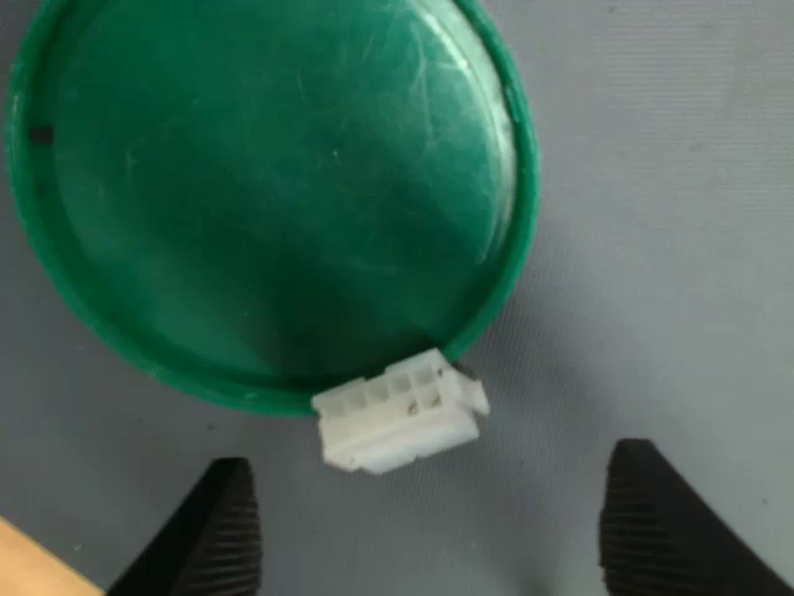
Operator: How long would the white terminal be if I held it up to a ruler?
(a) 0.033 m
(b) 0.066 m
Robot: (a)
